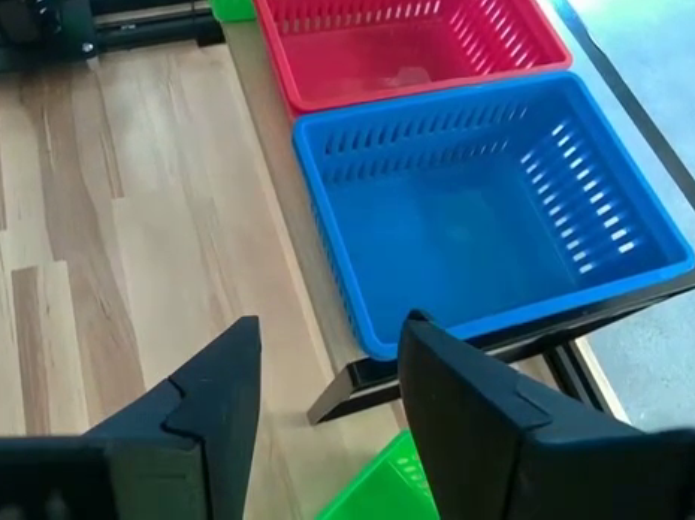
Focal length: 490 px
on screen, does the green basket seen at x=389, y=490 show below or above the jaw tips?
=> Below.
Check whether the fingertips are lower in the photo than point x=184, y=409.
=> No.
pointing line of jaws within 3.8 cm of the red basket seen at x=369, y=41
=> No.
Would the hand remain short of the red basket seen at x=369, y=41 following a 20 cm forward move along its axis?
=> Yes.
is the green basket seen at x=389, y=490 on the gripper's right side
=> Yes.
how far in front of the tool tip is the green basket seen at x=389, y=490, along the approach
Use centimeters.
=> 17.5 cm.
